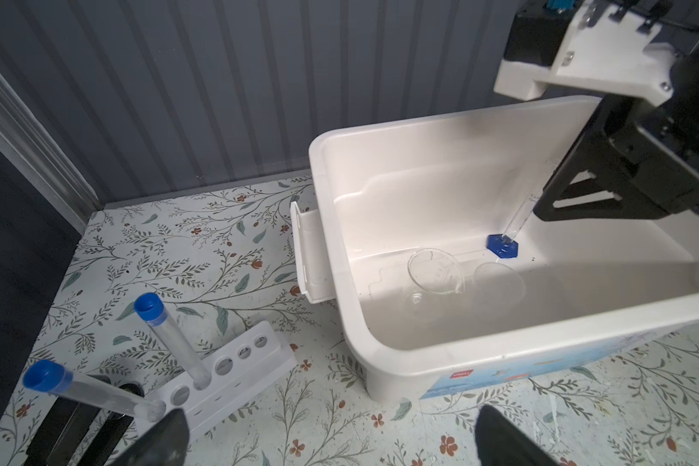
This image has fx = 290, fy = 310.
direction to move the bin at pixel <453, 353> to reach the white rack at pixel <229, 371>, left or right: left
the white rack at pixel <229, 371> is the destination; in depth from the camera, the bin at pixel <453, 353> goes farther
